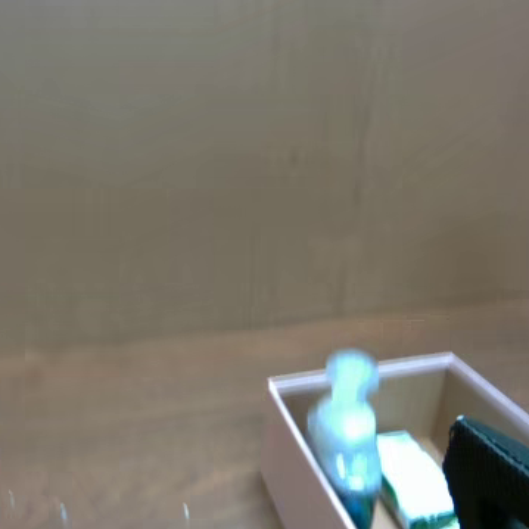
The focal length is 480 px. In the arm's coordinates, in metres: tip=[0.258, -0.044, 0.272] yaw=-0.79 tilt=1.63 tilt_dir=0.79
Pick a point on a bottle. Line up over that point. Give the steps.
Bottle: pixel (342, 420)
Spot straight below the gripper: below the image
Error right in the image ≈ 0.092 m
Error up in the image ≈ 0.190 m
Image right, in the arm's axes = (cos(yaw), sin(yaw)) = (cos(-0.79), sin(-0.79)) = (0.704, -0.710)
Image up, in the arm's axes = (-sin(yaw), cos(yaw)) = (0.710, 0.704)
Move = error right × image right + error up × image up = 0.092 × (0.704, -0.710) + 0.190 × (0.710, 0.704) = (0.200, 0.068) m
Goal = tip + move = (0.258, -0.044) + (0.200, 0.068) = (0.458, 0.024) m
Length of the move = √(0.200² + 0.068²) = 0.211 m
Already lined up (within 0.02 m)? 0.211 ≥ 0.02, so no
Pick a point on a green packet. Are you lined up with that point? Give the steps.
Green packet: pixel (414, 491)
Spot straight below the gripper: below the image
Error right in the image ≈ 0.173 m
Error up in the image ≈ 0.219 m
Image right, in the arm's axes = (cos(yaw), sin(yaw)) = (cos(-0.79), sin(-0.79)) = (0.704, -0.710)
Image up, in the arm's axes = (-sin(yaw), cos(yaw)) = (0.710, 0.704)
Move = error right × image right + error up × image up = 0.173 × (0.704, -0.710) + 0.219 × (0.710, 0.704) = (0.277, 0.031) m
Goal = tip + move = (0.258, -0.044) + (0.277, 0.031) = (0.535, -0.013) m
Length of the move = √(0.277² + 0.031²) = 0.279 m
Lined up (within 0.02 m)? 0.279 ≥ 0.02, so no
